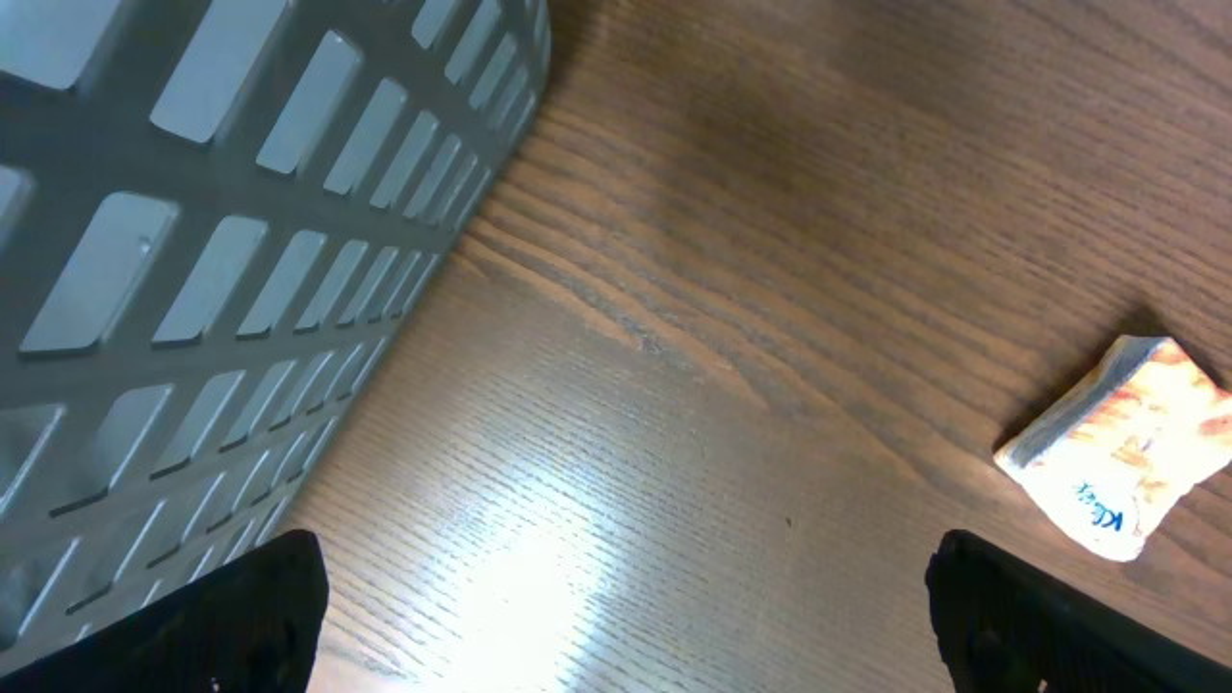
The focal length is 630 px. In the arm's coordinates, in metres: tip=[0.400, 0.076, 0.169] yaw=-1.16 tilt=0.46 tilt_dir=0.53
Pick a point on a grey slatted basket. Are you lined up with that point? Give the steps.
Grey slatted basket: at (258, 145)
Where the gripper would land: (643, 424)
Offset right in the picture ≈ -0.069 m
Offset up in the picture ≈ 0.070 m
Picture right, in the arm's axes = (cos(yaw), sin(yaw)) = (cos(-1.16), sin(-1.16)) = (0.399, -0.917)
Picture up, in the arm's axes = (-sin(yaw), cos(yaw)) = (0.917, 0.399)
Move = offset right × picture right + offset up × picture up = -0.069 × (0.399, -0.917) + 0.070 × (0.917, 0.399) = (0.037, 0.091) m
Target = tip + move = (0.400, 0.076) + (0.037, 0.091) = (0.437, 0.167) m
Distance to move = √(0.037² + 0.091²) = 0.098 m
Lined up (within 0.02 m)? 0.098 ≥ 0.02, so no
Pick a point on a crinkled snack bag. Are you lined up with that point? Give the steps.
Crinkled snack bag: at (1105, 461)
Where the gripper would land: (643, 424)
Offset right in the picture ≈ 0.174 m
Offset up in the picture ≈ -0.007 m
Picture right, in the arm's axes = (cos(yaw), sin(yaw)) = (cos(-1.16), sin(-1.16)) = (0.399, -0.917)
Picture up, in the arm's axes = (-sin(yaw), cos(yaw)) = (0.917, 0.399)
Move = offset right × picture right + offset up × picture up = 0.174 × (0.399, -0.917) + (-0.007) × (0.917, 0.399) = (0.063, -0.162) m
Target = tip + move = (0.400, 0.076) + (0.063, -0.162) = (0.463, -0.086) m
Distance to move = √(0.063² + (-0.162)²) = 0.174 m
Lined up (within 0.02 m)? 0.174 ≥ 0.02, so no
